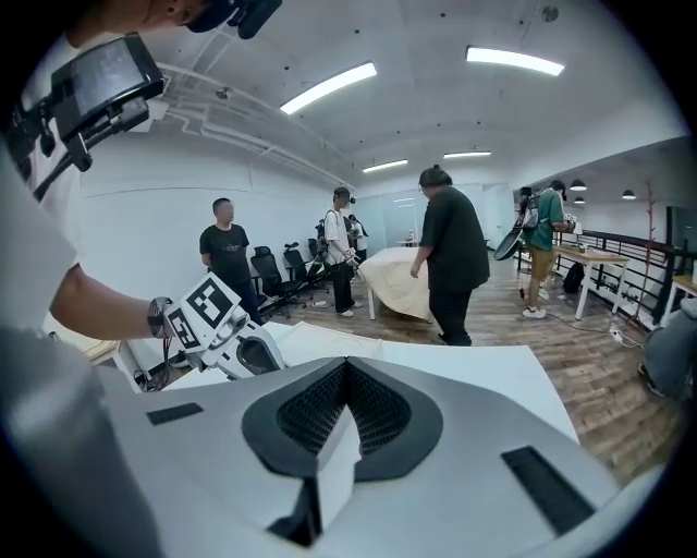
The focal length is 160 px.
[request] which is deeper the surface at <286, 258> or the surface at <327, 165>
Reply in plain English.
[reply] Checking the surface at <286, 258> against the surface at <327, 165>, the farther from the camera turns out to be the surface at <327, 165>.
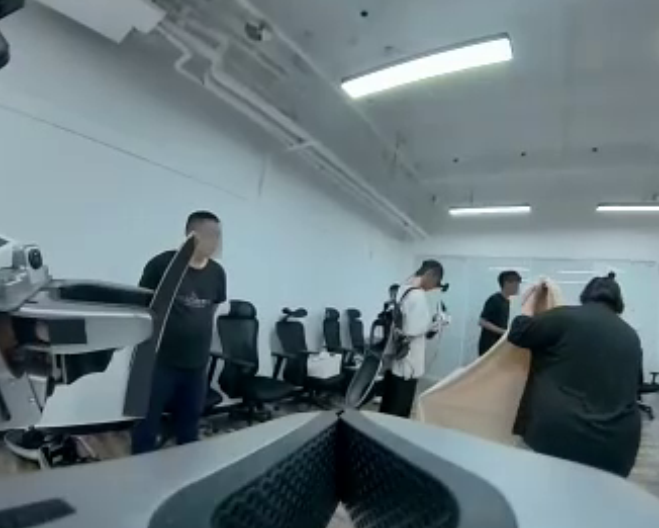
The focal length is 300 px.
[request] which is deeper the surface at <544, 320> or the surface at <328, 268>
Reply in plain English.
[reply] Checking the surface at <544, 320> against the surface at <328, 268>, the farther from the camera turns out to be the surface at <328, 268>.
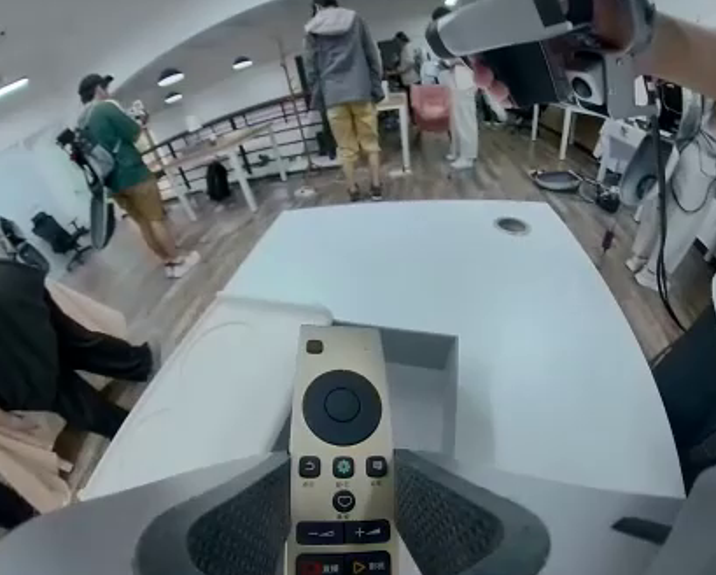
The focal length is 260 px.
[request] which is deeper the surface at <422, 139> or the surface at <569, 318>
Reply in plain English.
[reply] Checking the surface at <422, 139> against the surface at <569, 318>, the farther from the camera turns out to be the surface at <422, 139>.
